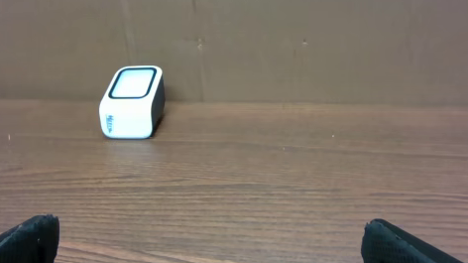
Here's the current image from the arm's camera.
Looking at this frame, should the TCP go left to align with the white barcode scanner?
Yes

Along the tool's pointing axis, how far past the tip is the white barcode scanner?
41.2 centimeters

